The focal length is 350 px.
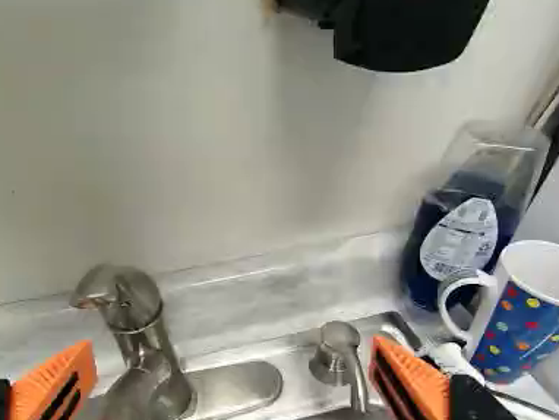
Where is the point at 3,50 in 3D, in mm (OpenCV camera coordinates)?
(-185, -108, 227)

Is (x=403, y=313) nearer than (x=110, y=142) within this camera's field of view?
No

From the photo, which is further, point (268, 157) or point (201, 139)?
point (268, 157)

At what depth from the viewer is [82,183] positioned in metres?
0.294

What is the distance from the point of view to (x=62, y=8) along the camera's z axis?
230mm

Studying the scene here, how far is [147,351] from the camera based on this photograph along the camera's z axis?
9.99 inches

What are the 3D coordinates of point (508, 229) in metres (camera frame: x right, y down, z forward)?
(0.220, 0.022, 0.373)

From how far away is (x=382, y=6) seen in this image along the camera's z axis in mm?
216

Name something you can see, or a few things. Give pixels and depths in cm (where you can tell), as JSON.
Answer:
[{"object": "pump", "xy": [338, 359]}, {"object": "bottle", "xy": [464, 230], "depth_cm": 37.8}, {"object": "mug", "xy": [545, 316], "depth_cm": 32.3}]

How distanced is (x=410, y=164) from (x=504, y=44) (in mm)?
126

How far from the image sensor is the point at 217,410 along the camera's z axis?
336 millimetres

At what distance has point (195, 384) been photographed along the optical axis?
355 mm

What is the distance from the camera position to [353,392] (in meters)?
0.309

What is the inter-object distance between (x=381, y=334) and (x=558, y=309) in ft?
0.602

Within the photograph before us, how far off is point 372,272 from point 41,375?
1.316ft

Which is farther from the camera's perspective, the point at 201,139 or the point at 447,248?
the point at 447,248

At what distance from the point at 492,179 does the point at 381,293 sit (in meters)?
0.197

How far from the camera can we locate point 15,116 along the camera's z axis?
0.248 meters
